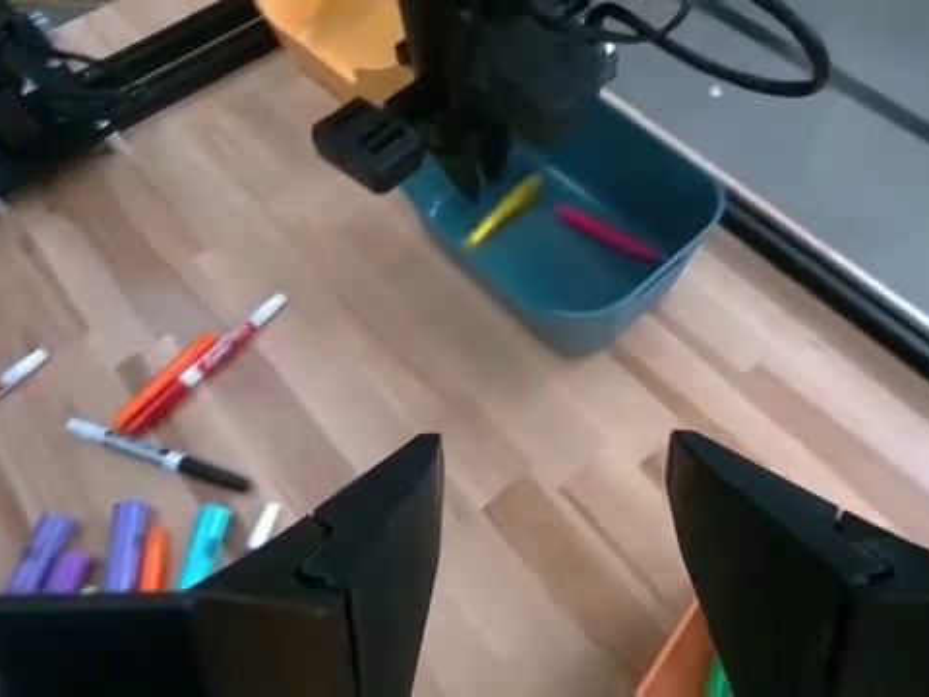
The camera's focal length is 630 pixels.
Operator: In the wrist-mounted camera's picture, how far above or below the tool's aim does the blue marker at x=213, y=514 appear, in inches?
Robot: 6.6 in down
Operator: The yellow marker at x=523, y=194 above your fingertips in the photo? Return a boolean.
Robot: True
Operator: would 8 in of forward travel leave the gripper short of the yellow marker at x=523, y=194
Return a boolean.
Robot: True
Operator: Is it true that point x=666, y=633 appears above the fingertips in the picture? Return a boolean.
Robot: False
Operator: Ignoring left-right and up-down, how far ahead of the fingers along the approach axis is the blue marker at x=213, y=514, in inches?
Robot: 8.6 in
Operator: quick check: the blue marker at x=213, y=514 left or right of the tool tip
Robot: Left
